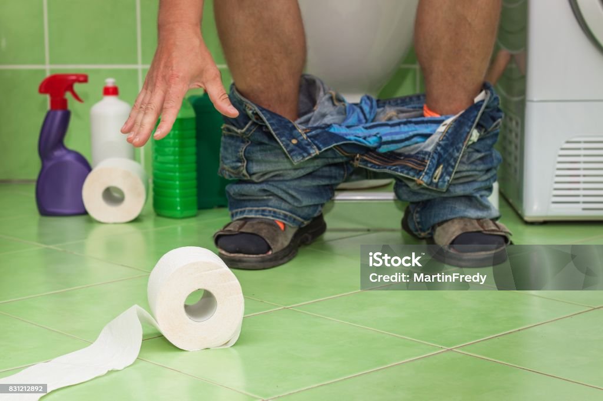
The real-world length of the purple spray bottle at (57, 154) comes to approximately 0.27 m.
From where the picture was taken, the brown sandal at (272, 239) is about 2.00 m away.
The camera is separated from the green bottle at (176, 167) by 2.37 m.
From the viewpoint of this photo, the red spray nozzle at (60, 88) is 2.45 m away.
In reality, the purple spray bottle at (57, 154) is 0.08 m wide.
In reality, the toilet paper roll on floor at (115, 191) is 0.12 m wide.
